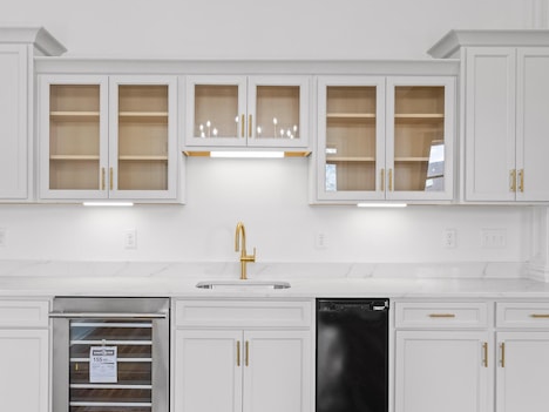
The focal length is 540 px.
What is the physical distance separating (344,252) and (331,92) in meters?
1.05

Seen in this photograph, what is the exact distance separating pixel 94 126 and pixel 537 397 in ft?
9.61

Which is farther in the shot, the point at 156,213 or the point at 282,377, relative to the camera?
the point at 156,213

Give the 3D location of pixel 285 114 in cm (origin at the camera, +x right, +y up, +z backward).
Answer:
(7, 55, -324)

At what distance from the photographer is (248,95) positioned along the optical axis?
10.5 feet

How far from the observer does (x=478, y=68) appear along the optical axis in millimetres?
3216

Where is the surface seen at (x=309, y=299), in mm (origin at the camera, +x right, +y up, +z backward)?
(183, -500, -2858)

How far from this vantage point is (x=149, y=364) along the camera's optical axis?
2.82m

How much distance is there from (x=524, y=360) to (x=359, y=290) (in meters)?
0.97

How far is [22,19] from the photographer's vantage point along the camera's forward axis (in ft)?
11.6

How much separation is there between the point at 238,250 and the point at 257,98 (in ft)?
3.17

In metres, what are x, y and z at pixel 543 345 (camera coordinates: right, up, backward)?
(1.45, -0.75, -2.93)

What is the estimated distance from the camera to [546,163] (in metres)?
3.22

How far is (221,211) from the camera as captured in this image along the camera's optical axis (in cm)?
354

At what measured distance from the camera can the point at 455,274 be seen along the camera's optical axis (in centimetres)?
356

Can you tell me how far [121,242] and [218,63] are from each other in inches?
51.6

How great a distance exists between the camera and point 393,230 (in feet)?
11.8

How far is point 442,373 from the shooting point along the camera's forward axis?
9.52 ft

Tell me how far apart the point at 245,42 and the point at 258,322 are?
1846 millimetres

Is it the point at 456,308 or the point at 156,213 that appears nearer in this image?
the point at 456,308
